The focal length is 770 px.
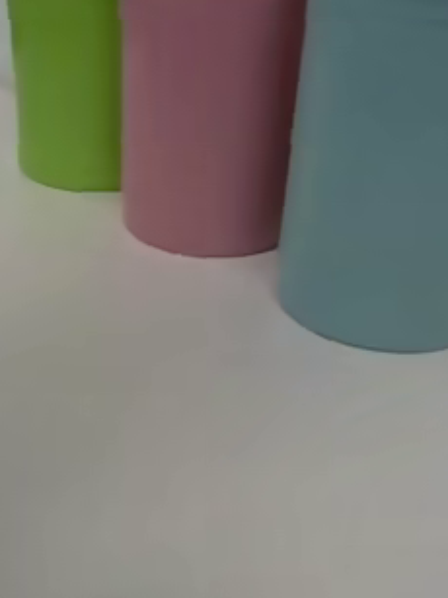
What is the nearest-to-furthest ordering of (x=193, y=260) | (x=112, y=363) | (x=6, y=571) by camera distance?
(x=6, y=571), (x=112, y=363), (x=193, y=260)

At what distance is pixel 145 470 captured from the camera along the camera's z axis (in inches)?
15.62

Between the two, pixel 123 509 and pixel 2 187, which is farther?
pixel 2 187

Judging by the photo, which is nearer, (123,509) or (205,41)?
(123,509)

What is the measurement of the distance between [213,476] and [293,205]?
0.709 feet

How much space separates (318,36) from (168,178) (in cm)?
17.8

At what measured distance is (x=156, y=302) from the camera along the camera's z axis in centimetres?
56.0

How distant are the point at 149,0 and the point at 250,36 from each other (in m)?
0.076

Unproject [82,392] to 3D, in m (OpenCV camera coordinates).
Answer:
(-0.085, 0.056, 0.453)

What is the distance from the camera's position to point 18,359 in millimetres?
477

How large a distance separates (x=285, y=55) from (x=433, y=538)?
1.164 ft

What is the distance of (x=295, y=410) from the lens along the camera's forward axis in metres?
0.458

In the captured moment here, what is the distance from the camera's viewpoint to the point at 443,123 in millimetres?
452

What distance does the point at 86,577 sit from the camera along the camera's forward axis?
32.7 cm

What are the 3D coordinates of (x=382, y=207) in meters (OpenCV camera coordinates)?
(0.095, -0.054, 0.484)

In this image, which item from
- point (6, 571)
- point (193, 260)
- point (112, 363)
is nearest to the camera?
point (6, 571)

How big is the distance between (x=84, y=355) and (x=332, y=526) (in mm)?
199

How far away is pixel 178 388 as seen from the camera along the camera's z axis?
1.526ft

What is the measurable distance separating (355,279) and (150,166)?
0.203m

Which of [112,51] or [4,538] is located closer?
[4,538]

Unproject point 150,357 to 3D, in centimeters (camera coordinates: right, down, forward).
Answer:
(-4.7, 3.8, 49.4)

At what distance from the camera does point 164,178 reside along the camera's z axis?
616 millimetres

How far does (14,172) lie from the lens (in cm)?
76.5
